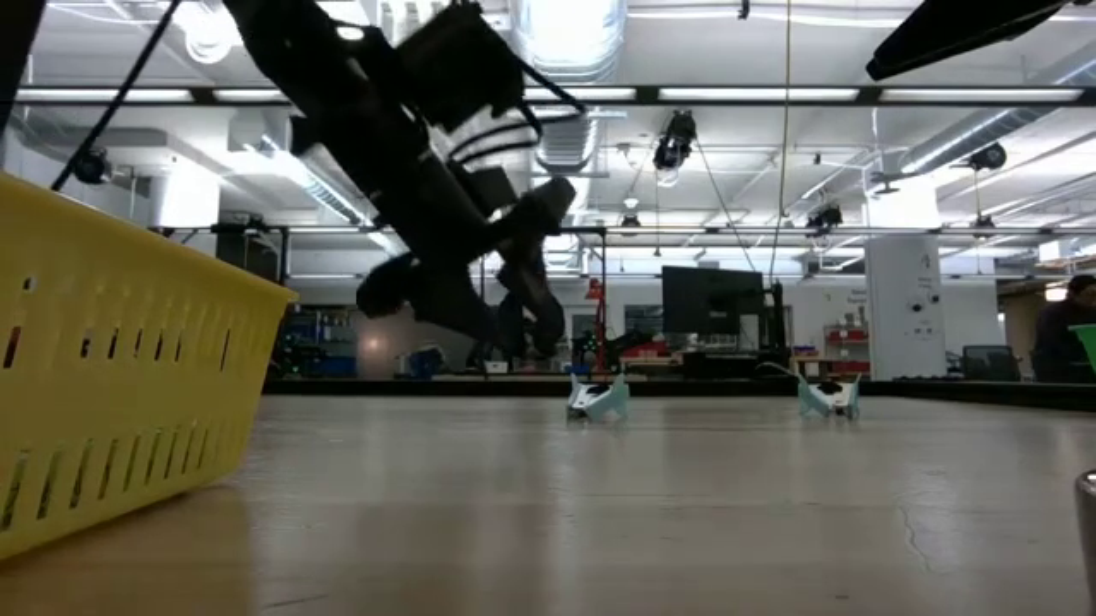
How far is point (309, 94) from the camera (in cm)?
38.6
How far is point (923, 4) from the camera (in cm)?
26.1
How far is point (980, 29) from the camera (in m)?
0.253
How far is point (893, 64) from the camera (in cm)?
27.6
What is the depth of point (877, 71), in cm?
31.7
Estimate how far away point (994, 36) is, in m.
0.297
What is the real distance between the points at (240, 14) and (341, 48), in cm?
6.1
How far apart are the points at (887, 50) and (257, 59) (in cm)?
35.8
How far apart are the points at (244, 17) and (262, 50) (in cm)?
2.6
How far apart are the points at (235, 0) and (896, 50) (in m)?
0.384
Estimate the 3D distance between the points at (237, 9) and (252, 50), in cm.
3.0
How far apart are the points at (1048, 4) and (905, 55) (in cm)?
5.3
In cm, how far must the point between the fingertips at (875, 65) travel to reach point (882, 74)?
2.1
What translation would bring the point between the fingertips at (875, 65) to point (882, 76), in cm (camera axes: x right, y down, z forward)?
1.3, -0.1, 1.6
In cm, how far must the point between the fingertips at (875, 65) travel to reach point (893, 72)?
2.3
